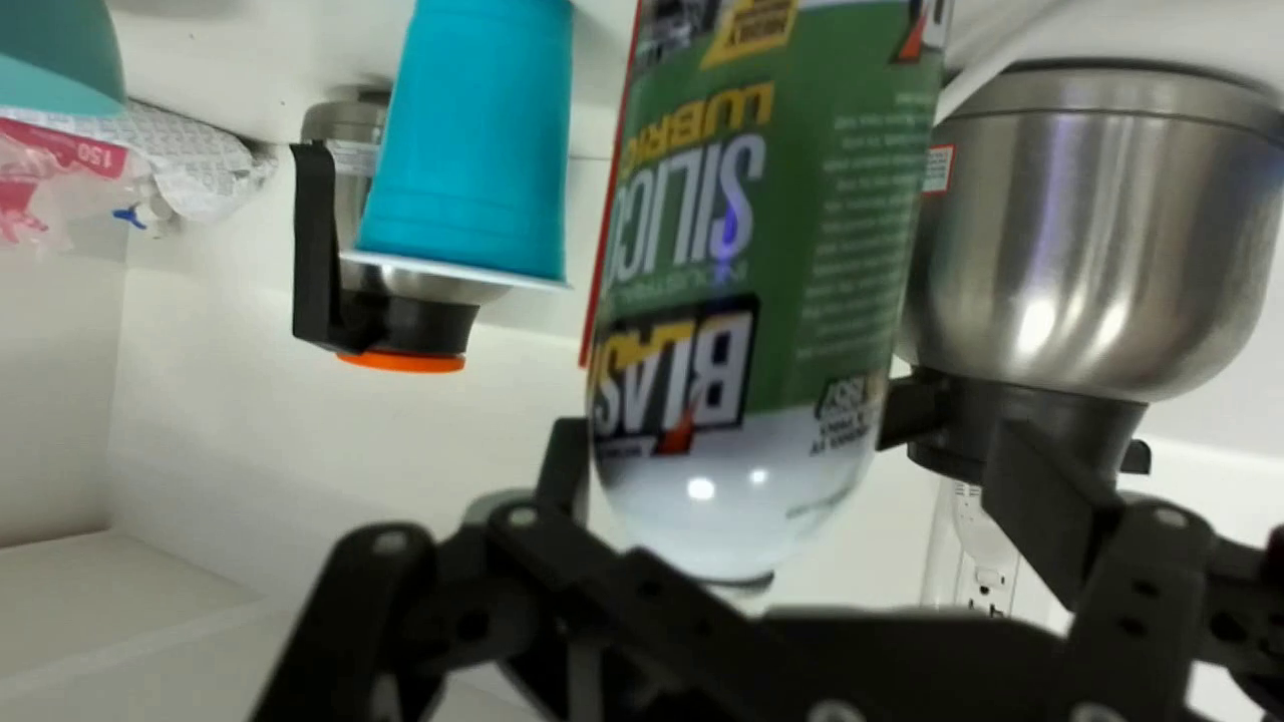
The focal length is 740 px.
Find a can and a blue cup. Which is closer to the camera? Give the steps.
Can: pixel (782, 88), depth ≈ 13.1 cm
Blue cup: pixel (469, 178), depth ≈ 26.8 cm
Compare the depths: 13.1 < 26.8
Answer: can
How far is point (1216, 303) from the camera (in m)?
0.284
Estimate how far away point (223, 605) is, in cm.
72.0
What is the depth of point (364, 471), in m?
0.698
